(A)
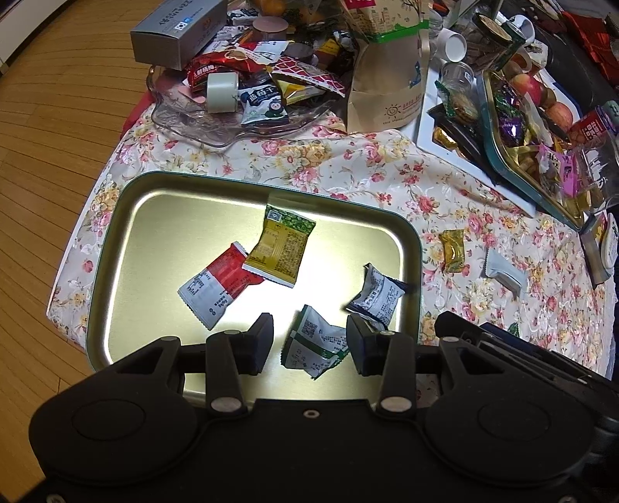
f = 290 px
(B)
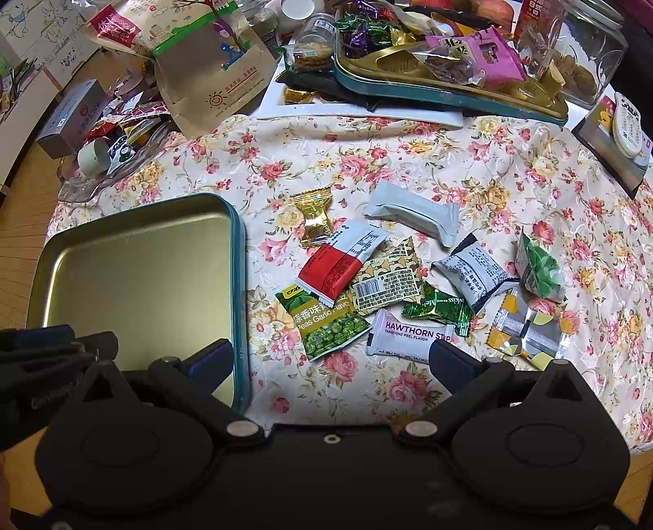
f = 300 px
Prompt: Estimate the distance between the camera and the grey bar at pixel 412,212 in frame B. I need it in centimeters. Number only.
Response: 24.3

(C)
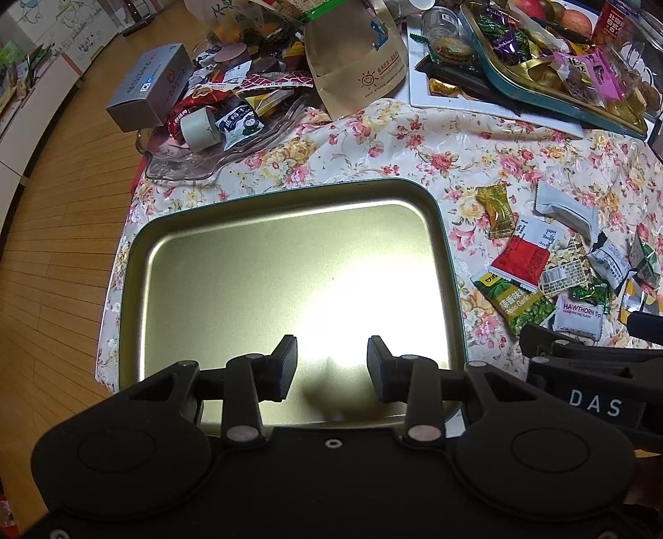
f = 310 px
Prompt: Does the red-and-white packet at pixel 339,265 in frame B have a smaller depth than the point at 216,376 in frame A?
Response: Nope

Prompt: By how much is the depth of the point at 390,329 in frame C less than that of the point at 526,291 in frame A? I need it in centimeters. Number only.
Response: 8.0

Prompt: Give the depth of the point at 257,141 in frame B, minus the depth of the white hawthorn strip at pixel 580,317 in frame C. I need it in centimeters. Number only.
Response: 7.6

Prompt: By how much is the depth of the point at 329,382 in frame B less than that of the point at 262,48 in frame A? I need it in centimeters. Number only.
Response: 7.6

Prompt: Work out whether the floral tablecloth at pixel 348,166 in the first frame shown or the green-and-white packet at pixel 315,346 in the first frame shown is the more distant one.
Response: floral tablecloth

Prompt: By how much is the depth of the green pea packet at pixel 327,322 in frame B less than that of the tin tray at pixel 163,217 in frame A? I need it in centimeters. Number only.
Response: 4.0

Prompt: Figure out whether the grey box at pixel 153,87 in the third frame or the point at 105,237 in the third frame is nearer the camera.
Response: grey box at pixel 153,87 in the third frame

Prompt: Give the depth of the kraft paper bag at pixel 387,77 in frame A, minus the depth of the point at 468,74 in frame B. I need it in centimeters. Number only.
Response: 3.8

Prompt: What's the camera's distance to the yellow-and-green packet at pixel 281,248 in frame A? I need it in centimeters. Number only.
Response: 26.9

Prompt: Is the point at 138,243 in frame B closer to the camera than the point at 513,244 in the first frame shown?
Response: Yep

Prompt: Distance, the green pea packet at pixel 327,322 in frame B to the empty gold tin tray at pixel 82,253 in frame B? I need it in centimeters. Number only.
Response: 32.4

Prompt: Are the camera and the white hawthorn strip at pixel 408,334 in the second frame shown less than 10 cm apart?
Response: Nope

